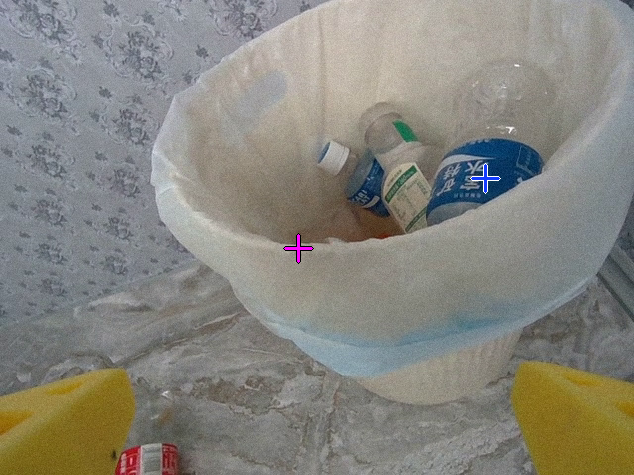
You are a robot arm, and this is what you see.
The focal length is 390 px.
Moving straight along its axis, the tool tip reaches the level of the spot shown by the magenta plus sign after 76 mm.
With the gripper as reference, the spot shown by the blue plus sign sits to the right.
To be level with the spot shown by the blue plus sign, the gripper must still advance 133 mm.
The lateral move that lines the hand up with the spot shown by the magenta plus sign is 9 mm left.
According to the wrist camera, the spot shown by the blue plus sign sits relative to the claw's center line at 12 mm up.
